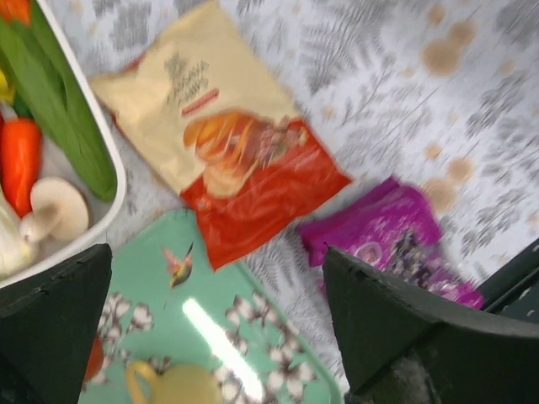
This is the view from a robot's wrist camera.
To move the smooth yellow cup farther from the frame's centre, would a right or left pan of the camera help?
right
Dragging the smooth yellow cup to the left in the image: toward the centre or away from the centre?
away from the centre
